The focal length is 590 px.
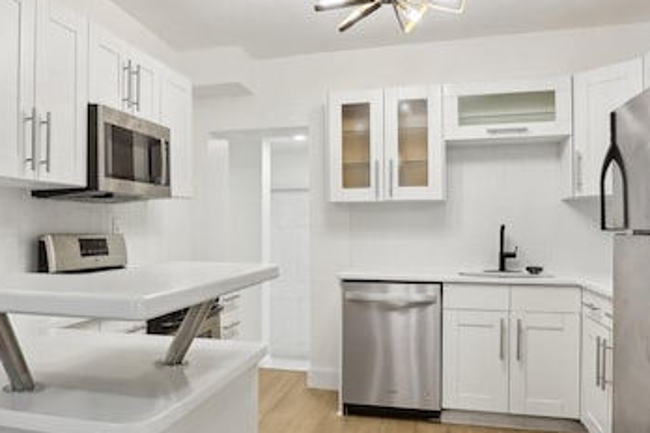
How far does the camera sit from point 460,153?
178 inches

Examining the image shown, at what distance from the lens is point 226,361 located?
4.23 ft

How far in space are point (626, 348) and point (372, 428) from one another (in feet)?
5.66

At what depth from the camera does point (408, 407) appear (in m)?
3.87

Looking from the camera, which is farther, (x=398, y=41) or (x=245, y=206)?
(x=245, y=206)

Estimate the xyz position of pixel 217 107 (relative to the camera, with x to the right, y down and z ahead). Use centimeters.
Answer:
(-92, -91, 489)

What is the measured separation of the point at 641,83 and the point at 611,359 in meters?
1.76

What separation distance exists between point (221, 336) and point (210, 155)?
1699 millimetres

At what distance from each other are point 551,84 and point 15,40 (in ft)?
10.9

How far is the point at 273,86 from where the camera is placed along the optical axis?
15.8 feet

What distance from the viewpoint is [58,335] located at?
1.51 metres

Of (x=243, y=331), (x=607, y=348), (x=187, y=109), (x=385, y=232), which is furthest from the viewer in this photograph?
(x=243, y=331)

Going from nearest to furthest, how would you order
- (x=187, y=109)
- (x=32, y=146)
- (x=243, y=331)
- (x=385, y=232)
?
(x=32, y=146), (x=187, y=109), (x=385, y=232), (x=243, y=331)

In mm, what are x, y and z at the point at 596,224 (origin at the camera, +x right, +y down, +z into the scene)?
(1826, 68, 4318)

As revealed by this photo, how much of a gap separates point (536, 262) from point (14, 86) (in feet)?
11.8

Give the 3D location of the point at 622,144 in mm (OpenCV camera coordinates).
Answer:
(1159, -279, 2530)

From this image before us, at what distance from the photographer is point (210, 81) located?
4.52 m

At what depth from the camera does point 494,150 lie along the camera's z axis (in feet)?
14.7

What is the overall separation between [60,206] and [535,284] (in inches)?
111

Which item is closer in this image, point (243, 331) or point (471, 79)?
point (471, 79)

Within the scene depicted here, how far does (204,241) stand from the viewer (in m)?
4.93

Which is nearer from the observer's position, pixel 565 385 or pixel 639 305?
pixel 639 305

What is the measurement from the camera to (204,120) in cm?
490
